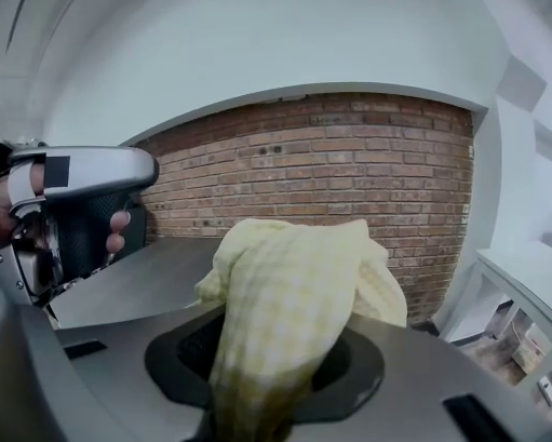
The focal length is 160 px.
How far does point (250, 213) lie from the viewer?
81.6 cm

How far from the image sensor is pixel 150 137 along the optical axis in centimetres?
80.4

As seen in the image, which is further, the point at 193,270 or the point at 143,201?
the point at 143,201

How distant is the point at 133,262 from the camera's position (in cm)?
62.8

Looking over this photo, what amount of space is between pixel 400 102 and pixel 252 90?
2.107 ft

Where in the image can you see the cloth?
(288,288)

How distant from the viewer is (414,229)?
676 mm

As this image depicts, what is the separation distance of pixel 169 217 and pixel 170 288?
627mm

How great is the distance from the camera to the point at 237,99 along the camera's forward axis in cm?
57.0

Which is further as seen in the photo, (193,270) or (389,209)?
(389,209)

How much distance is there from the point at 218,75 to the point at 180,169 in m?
0.532

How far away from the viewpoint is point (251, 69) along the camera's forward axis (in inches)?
19.85

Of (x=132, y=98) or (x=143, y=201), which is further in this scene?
(x=143, y=201)

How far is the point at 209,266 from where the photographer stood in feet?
1.950

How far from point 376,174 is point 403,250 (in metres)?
0.409

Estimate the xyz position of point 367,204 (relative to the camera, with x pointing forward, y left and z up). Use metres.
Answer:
(0.694, -0.418, 0.073)

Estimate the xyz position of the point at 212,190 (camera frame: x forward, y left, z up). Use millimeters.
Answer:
(822, 337, 161)

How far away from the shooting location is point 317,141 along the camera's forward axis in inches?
26.06
